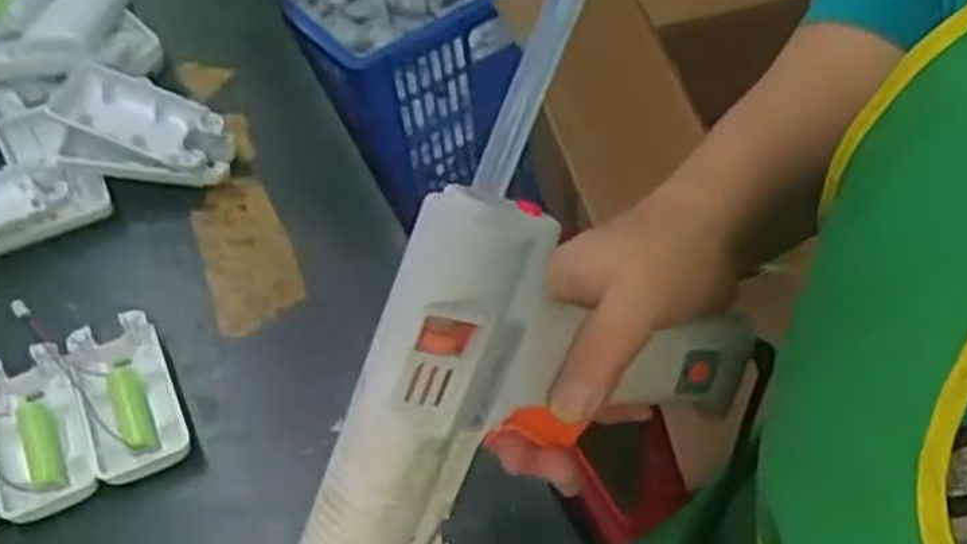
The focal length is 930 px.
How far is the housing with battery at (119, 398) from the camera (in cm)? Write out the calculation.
Edges: (87, 326), (136, 482)
Real size ~ 8.2 cm
Size in the image = sqrt((136 - 87)**2 + (482 - 326)**2) = 164 px
Depth = focal length * real size / size in the image = 930 * 8.2 / 164 = 46.5 cm
